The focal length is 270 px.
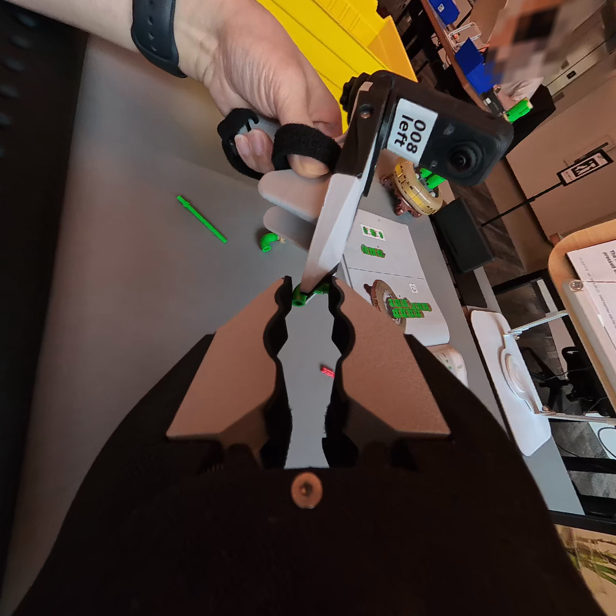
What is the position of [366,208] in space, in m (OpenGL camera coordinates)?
(0.083, 0.141, -0.376)

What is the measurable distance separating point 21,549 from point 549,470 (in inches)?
24.07

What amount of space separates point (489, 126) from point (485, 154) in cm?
1.6

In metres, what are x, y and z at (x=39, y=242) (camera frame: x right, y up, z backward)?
(-0.139, 0.034, -0.141)

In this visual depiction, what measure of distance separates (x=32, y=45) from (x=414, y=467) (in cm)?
29.3

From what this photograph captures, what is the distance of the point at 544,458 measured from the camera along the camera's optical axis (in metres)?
0.43

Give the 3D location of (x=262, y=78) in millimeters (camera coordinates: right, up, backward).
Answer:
(-27, 135, -155)

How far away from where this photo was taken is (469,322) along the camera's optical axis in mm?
453

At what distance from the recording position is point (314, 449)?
0.21 m

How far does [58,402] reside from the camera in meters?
0.14

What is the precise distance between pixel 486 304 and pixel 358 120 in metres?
0.51

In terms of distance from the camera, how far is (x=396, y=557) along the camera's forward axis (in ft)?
0.14

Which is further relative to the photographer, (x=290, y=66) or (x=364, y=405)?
(x=290, y=66)

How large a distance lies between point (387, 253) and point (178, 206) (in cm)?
26.1

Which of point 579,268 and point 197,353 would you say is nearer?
point 197,353

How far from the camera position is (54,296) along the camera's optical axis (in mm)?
147

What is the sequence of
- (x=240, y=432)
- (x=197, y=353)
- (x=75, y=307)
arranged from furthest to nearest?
(x=75, y=307) → (x=197, y=353) → (x=240, y=432)

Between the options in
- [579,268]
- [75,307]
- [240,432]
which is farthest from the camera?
[579,268]

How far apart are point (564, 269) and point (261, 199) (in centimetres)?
40.7

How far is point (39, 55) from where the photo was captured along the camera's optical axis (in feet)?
0.54

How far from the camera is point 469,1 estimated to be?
91.43 inches

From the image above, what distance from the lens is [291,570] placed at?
42 millimetres

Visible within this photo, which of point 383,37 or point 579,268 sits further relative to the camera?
point 383,37
